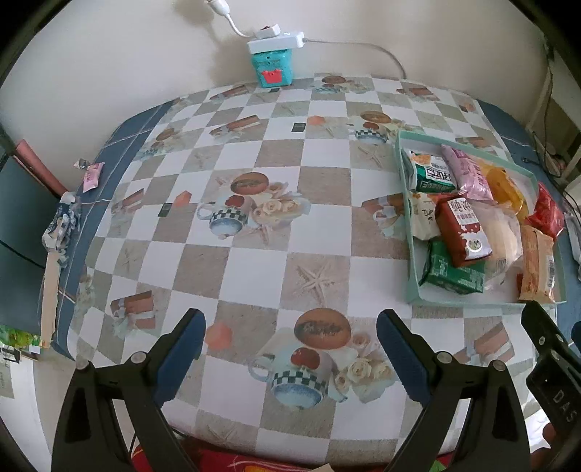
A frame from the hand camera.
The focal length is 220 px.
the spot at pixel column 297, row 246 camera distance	23 cm
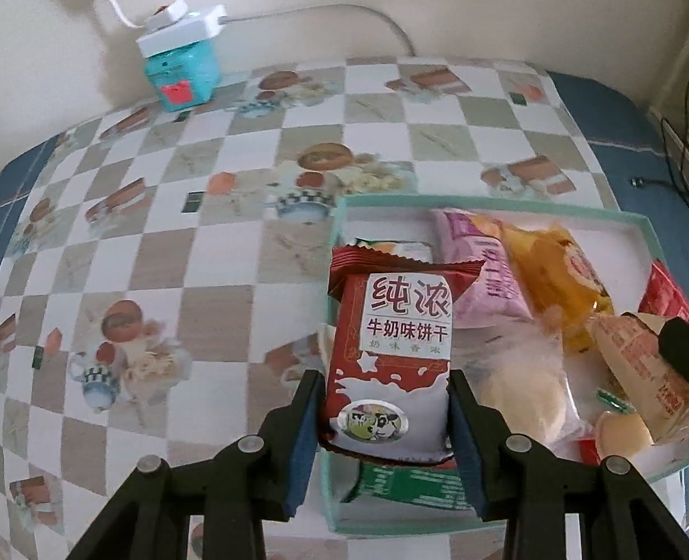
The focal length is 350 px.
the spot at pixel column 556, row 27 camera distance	32 cm
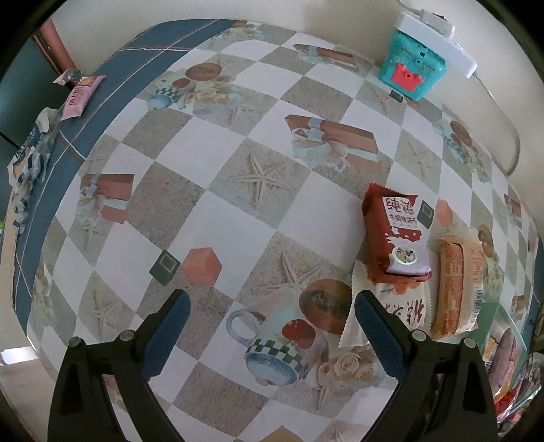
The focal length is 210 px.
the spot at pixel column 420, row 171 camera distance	17 cm
